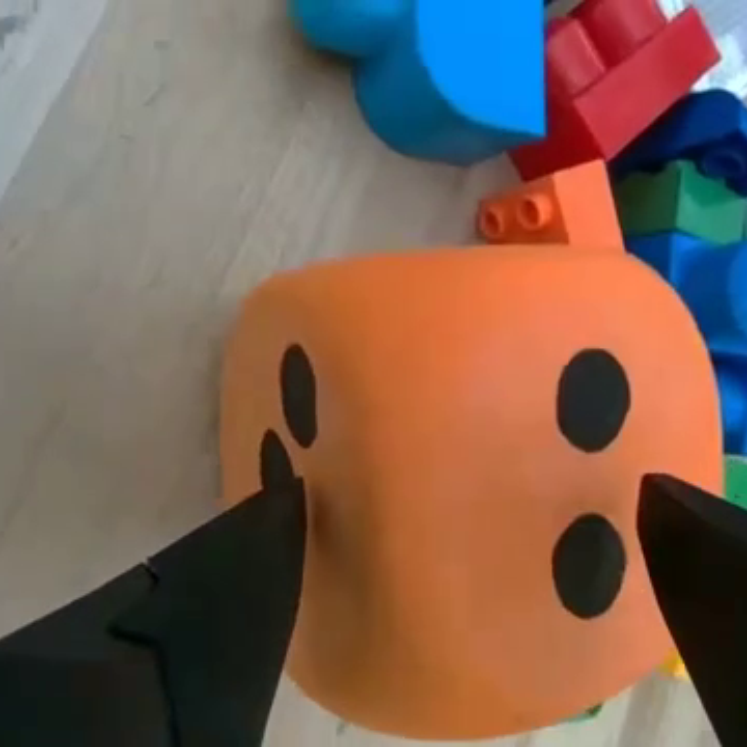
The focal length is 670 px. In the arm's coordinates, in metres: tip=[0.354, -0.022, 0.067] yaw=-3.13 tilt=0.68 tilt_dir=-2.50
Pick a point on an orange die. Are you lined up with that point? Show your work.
Orange die: at (465, 395)
Spot straight below the gripper: (470, 497)
Error right in the image ≈ -0.010 m
Error up in the image ≈ 0.017 m
Image right, in the arm's axes = (cos(yaw), sin(yaw)) = (cos(-3.13), sin(-3.13)) = (-1.000, -0.012)
Image up, in the arm's axes = (-sin(yaw), cos(yaw)) = (0.012, -1.000)
Move = error right × image right + error up × image up = -0.010 × (-1.000, -0.012) + 0.017 × (0.012, -1.000) = (0.010, -0.017) m
Goal = tip + move = (0.354, -0.022) + (0.010, -0.017) = (0.364, -0.039) m
Length of the move = √(0.010² + (-0.017)²) = 0.01972 m
Lined up (within 0.02 m)? 0.01972 < 0.02, so yes
